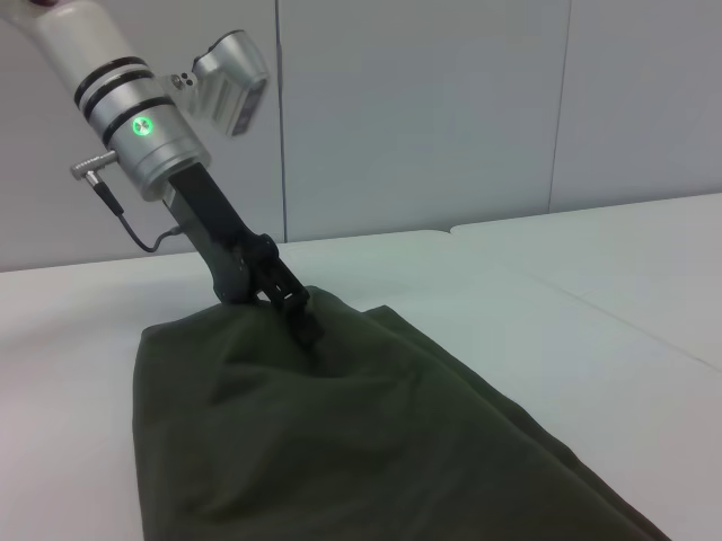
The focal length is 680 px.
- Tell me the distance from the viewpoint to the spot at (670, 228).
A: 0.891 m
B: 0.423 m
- A: 0.891 m
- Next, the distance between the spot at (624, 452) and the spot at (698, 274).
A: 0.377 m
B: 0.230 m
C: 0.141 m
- A: 0.377 m
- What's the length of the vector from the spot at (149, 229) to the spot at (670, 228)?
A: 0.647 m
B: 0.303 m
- A: 0.647 m
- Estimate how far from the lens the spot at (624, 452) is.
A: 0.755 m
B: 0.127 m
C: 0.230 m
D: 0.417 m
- D: 0.417 m
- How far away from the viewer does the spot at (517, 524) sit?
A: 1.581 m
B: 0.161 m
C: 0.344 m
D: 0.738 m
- C: 0.344 m
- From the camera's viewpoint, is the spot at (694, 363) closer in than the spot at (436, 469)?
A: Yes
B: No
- B: No
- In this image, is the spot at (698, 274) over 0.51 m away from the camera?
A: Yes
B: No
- A: Yes
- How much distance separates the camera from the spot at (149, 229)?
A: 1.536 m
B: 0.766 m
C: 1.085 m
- B: 0.766 m
